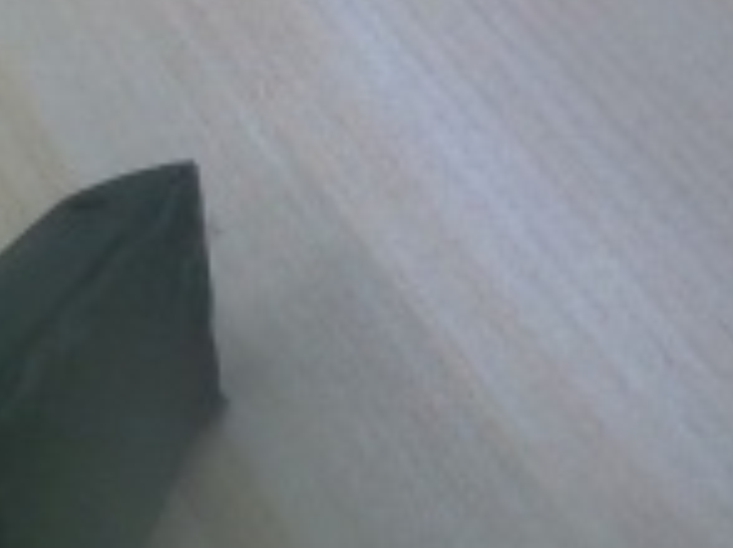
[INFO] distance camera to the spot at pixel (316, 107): 11.9 cm
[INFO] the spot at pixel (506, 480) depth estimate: 10.0 cm
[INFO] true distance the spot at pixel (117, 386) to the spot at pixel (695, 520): 5.1 cm
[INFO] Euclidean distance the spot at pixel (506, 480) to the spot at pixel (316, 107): 4.5 cm
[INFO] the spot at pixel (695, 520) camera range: 9.6 cm
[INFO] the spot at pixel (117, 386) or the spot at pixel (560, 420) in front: The spot at pixel (117, 386)
